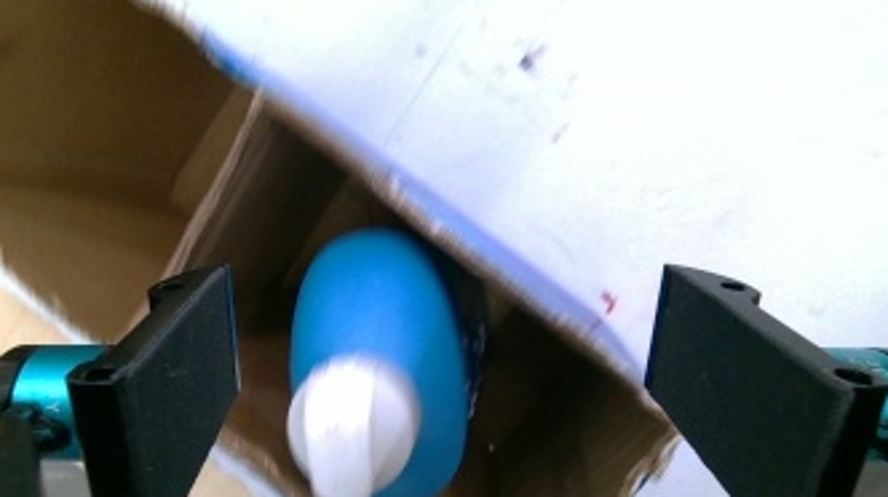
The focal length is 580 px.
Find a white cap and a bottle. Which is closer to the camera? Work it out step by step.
White cap: pixel (357, 407), depth ≈ 12.9 cm
Bottle: pixel (386, 335), depth ≈ 15.0 cm
Comparison: 12.9 < 15.0
Answer: white cap
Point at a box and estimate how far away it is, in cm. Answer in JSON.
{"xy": [116, 172], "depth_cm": 28.6}
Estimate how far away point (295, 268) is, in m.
0.327
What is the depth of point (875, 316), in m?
0.288
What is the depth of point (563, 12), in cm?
30.0
